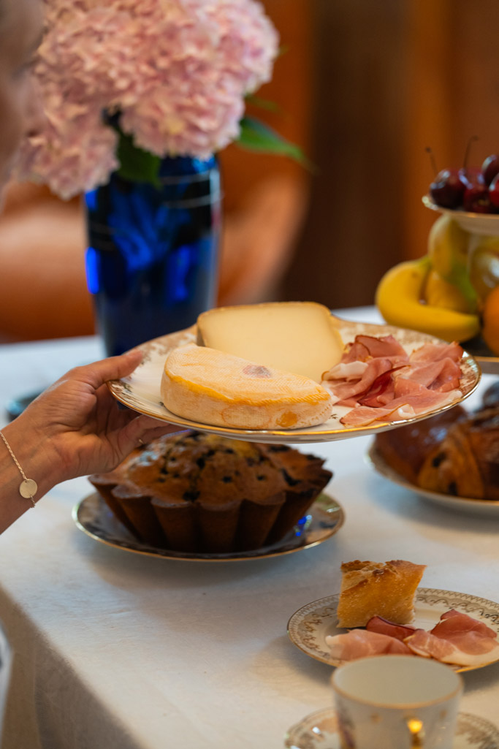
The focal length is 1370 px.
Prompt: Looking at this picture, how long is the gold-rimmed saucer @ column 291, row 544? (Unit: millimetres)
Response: About 217 mm.

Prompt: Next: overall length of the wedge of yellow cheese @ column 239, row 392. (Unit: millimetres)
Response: About 126 mm.

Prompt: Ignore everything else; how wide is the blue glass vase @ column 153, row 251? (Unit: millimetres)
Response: About 144 mm.

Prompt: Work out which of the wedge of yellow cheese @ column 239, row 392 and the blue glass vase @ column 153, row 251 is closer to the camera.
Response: The wedge of yellow cheese.

